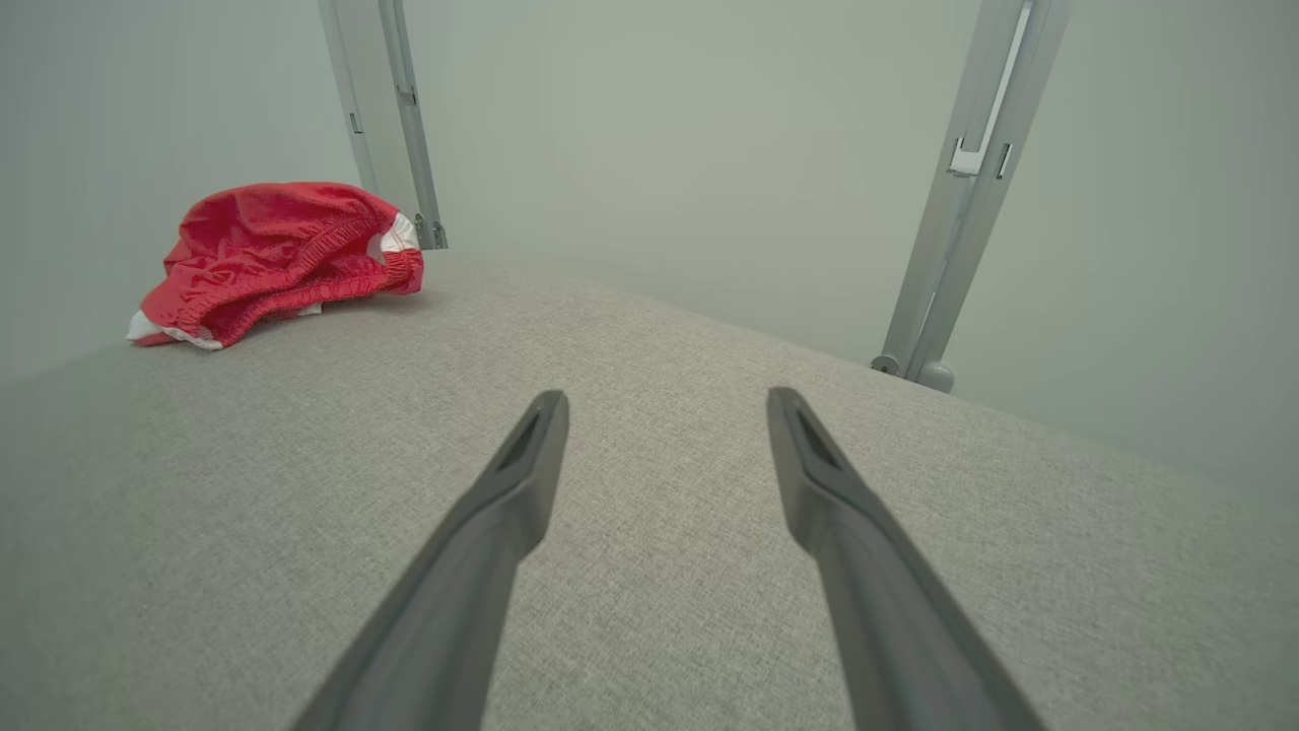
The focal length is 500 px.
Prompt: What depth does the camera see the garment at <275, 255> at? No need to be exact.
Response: 41 cm or so.

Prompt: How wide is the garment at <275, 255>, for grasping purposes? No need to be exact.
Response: It's about 10 cm across.

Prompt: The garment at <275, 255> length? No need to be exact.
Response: Approximately 22 cm.

